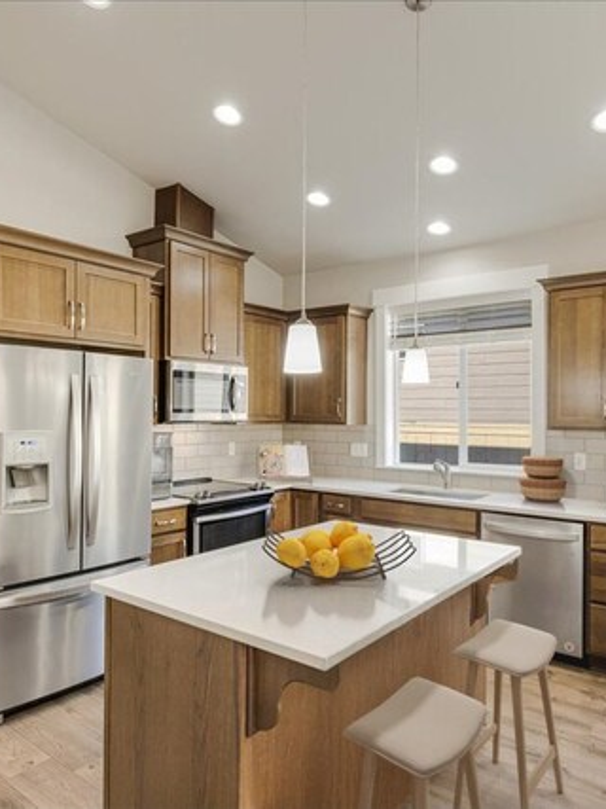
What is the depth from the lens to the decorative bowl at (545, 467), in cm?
392.8
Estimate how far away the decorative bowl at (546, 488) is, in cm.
389.3
